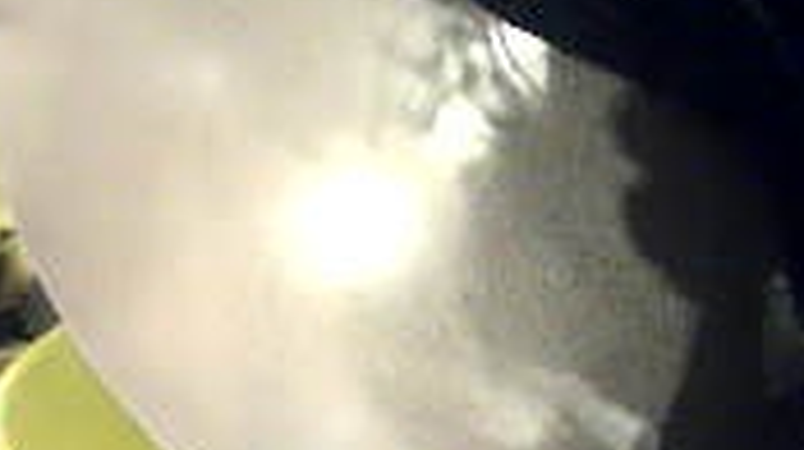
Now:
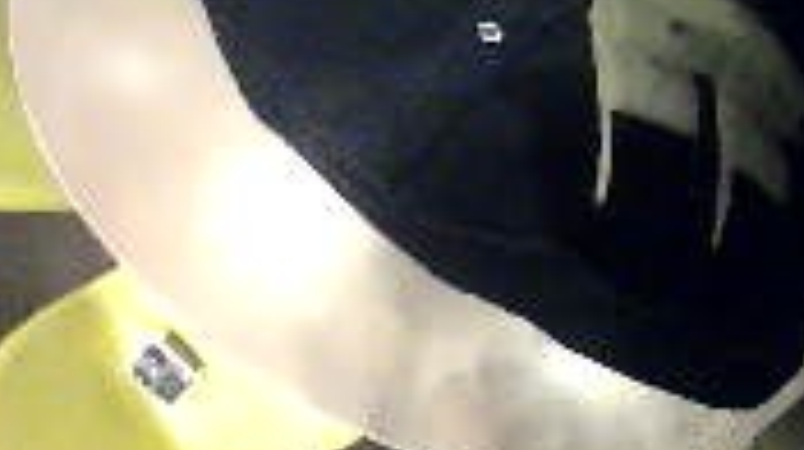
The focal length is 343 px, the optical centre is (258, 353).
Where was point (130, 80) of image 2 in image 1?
[33, 108]
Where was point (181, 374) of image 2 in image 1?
hidden
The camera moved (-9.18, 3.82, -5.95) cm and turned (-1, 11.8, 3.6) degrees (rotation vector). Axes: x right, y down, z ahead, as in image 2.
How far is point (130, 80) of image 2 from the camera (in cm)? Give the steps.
Match in image 1: (33, 108)
Lens distortion: too large to triangulate
Depth ≈ 18.1 cm
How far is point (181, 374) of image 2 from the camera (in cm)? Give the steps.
Match in image 1: hidden, so can't triangulate
Depth ≈ 69.5 cm
